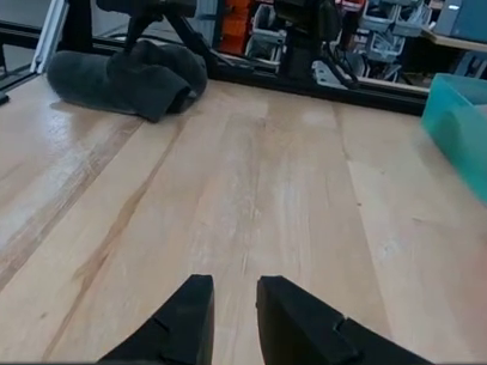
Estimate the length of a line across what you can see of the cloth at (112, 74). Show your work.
True span ≈ 20.0 cm
Edge pixels: (49, 65), (203, 89)
Span in the image = √((203 - 49)² + (89 - 65)²) = 156 px
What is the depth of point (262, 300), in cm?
9.9
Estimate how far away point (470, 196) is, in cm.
39.9
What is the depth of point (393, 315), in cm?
25.2
